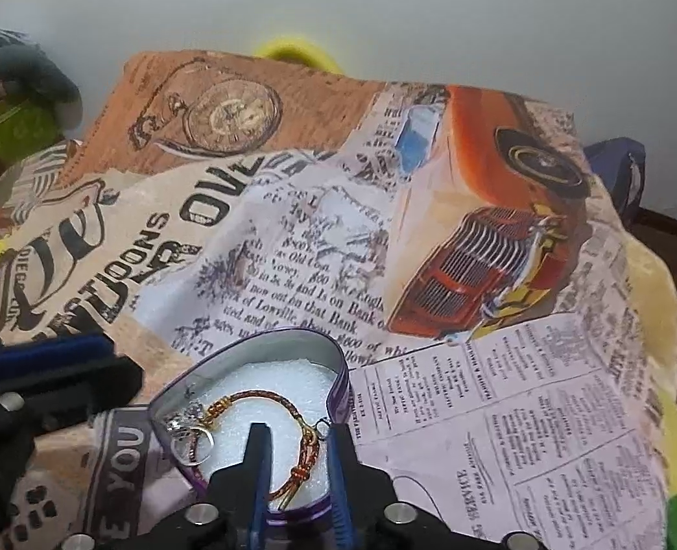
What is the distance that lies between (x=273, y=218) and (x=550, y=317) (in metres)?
0.20

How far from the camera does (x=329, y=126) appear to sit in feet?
1.65

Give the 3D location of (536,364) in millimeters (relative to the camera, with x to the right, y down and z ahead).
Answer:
(118, 48, 212)

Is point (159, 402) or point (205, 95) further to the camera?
point (205, 95)

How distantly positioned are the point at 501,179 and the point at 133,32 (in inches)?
54.00

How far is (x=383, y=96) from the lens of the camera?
647 millimetres

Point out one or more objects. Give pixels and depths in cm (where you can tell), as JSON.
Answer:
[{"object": "printed blanket", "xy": [532, 429], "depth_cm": 18.2}, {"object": "heart-shaped tin", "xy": [338, 377], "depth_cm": 18.4}, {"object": "bracelet", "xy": [298, 436]}]

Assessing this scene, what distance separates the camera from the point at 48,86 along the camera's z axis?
115.0 centimetres

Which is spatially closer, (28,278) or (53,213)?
(28,278)

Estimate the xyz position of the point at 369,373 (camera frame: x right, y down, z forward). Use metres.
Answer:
(0.018, 0.054, 0.218)

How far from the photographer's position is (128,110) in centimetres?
51.4

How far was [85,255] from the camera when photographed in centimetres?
28.5

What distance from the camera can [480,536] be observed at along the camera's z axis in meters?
0.14

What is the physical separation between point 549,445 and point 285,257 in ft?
0.66

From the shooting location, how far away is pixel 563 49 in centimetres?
101.2

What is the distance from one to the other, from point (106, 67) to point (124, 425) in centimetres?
157.3

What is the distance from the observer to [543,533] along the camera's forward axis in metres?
0.14

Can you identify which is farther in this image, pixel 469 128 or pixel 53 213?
pixel 469 128
